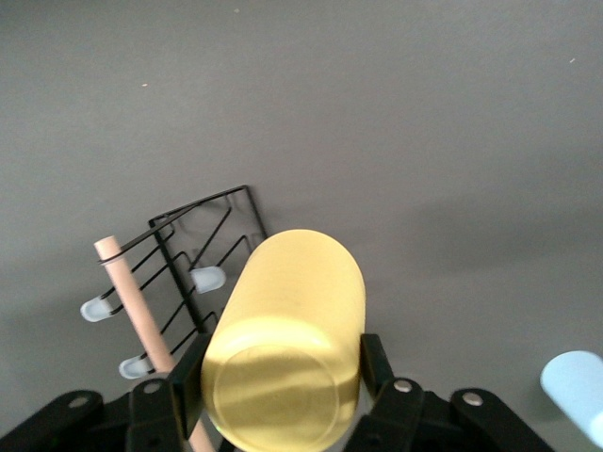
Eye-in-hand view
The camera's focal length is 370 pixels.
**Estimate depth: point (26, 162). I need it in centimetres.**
44.1 centimetres

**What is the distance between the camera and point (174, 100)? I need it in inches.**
15.9 inches

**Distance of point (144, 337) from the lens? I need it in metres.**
0.277 metres

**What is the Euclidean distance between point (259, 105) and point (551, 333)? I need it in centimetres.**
43.9 centimetres

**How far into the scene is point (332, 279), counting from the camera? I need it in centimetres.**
16.0 centimetres

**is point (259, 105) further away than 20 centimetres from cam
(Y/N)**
Y

